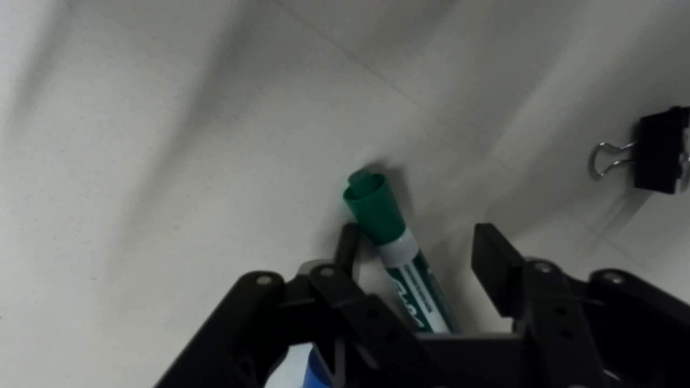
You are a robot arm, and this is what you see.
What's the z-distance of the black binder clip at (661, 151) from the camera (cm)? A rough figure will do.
~16 centimetres

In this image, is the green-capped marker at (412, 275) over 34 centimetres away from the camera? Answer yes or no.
No

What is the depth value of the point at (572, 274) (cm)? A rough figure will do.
~20 centimetres

